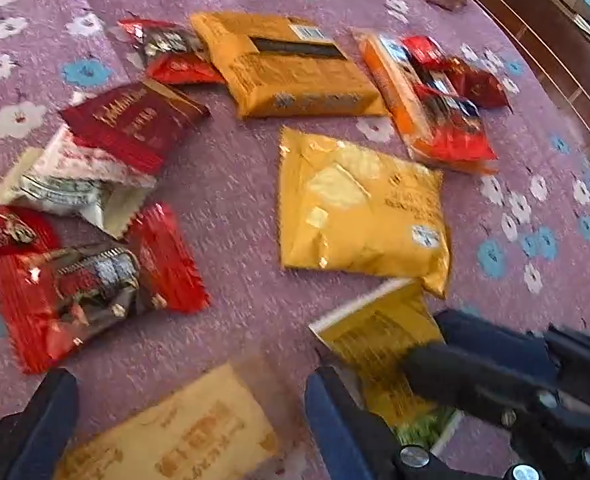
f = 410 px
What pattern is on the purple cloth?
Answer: White and blue flowers
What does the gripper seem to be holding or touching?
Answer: A yellow and green packet
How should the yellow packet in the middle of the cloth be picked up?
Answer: Grip it gently by its edges so that whatever is inside doesn't get crushed.
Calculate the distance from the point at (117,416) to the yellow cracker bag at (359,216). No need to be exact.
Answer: 109 millimeters.
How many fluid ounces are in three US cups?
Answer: Three US cups hold 24 US fluid ounces, since each cup is 8.
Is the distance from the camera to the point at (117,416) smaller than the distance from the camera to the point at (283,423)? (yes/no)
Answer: Yes.
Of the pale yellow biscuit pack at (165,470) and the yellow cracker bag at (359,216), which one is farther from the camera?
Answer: The yellow cracker bag.
